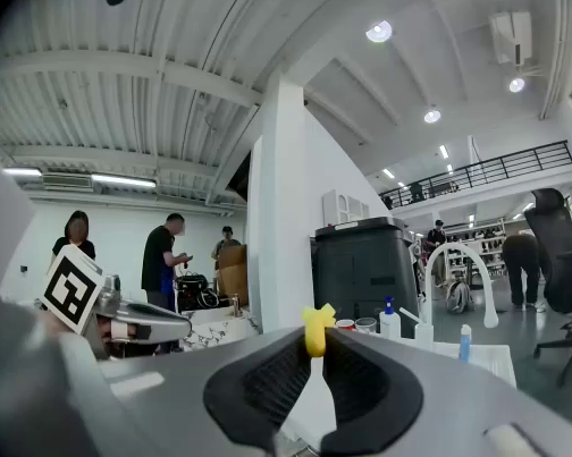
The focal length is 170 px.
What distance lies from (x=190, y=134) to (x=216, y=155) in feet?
1.85

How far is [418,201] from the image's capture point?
14.853 ft

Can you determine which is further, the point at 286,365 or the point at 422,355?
the point at 286,365

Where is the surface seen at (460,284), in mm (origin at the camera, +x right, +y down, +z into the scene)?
(2240, 701, 1448)

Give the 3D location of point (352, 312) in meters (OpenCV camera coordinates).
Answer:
(0.340, 0.445, 0.790)

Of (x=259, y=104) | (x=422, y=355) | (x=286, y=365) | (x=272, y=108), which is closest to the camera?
(x=422, y=355)

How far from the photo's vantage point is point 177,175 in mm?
3157

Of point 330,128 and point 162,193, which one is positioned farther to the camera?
point 330,128

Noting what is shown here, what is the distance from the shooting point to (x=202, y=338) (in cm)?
85.3

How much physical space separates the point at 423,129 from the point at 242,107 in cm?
541.6

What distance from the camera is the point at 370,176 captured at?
5655 millimetres

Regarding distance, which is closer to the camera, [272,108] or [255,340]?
[255,340]

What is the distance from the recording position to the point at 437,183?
4037 mm

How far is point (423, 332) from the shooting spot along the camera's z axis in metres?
0.34

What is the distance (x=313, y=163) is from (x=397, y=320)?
2433mm

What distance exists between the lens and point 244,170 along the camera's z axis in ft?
9.26

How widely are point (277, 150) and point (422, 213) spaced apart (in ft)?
17.29

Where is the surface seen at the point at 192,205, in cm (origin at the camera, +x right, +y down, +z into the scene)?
(-212.9, -52.8, 377.8)

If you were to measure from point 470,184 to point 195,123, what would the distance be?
641.5cm

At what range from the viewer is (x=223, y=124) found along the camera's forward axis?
2.06m

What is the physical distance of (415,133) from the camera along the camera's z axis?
408.9cm

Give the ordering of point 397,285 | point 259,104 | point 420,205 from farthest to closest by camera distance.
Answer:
1. point 420,205
2. point 259,104
3. point 397,285

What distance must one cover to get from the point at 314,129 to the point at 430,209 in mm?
4174
